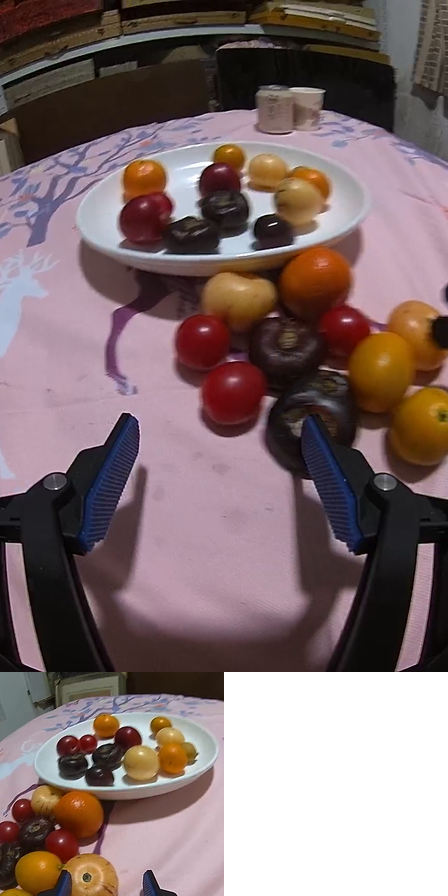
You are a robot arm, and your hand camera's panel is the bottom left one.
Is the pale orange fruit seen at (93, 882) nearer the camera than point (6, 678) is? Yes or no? Yes.
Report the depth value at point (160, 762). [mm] 216 millimetres.
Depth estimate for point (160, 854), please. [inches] 5.9 inches.
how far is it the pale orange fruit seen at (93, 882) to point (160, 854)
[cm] 6.5 centimetres.
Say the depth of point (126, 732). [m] 0.268 metres.
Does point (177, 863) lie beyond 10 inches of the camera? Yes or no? No.
